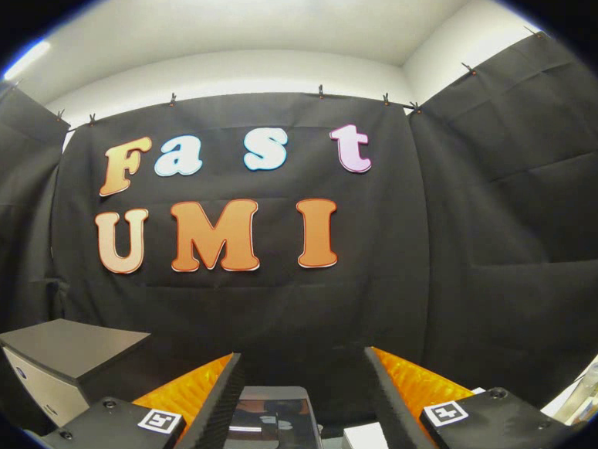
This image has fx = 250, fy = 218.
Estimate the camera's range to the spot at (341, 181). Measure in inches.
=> 43.7 inches.
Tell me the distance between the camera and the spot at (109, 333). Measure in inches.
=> 19.2 inches.
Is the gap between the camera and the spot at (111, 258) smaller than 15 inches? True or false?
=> False.
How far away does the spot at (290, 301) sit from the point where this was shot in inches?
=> 38.4 inches.
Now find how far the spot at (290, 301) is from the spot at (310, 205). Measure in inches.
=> 18.2 inches.
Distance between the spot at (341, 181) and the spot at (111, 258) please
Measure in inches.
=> 45.2 inches.
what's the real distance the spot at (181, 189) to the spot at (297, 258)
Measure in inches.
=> 24.2 inches.
